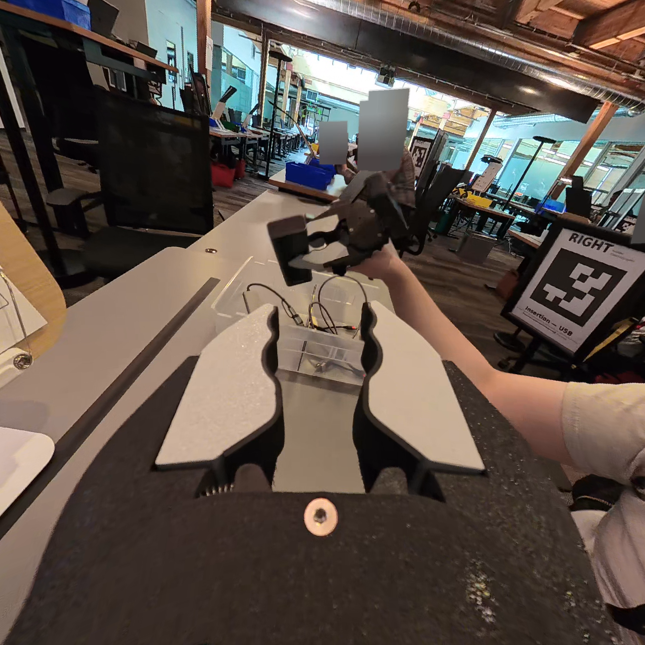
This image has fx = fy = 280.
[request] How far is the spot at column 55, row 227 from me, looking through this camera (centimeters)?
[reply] approx. 206.6 cm
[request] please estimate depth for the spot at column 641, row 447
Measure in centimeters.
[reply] approx. 29.8 cm
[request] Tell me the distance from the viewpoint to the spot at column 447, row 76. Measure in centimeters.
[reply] approx. 498.9 cm
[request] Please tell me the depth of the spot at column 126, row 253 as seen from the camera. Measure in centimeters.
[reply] approx. 115.5 cm
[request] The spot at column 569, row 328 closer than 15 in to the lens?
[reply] no
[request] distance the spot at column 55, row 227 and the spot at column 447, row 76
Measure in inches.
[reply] approx. 251.5 in
